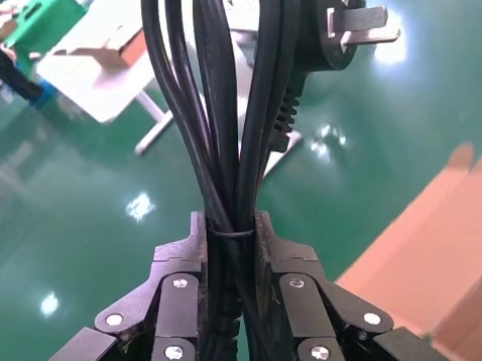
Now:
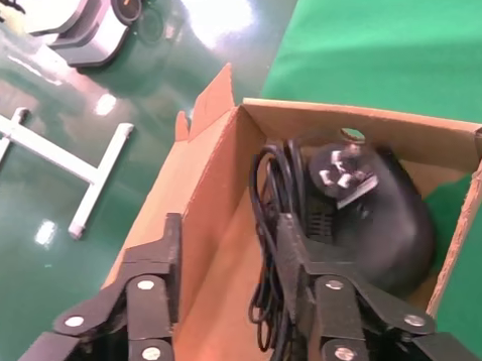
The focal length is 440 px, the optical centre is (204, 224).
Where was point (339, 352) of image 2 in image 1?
on the gripper
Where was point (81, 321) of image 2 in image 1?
on the gripper
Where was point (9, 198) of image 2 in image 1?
[153, 168]
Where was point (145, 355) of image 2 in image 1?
on the gripper
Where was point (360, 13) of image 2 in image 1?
out of view
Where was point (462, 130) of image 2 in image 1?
out of view
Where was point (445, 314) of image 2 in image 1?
out of view
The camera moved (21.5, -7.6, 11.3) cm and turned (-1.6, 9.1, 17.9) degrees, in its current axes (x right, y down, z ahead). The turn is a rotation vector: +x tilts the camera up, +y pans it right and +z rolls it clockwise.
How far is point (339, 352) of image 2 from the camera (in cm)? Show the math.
Same point in image 1: it moves with the camera, so can't triangulate
Depth by eye: about 9.5 cm
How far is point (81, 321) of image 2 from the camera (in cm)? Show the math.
Same point in image 1: it moves with the camera, so can't triangulate
Depth by eye: about 10.6 cm
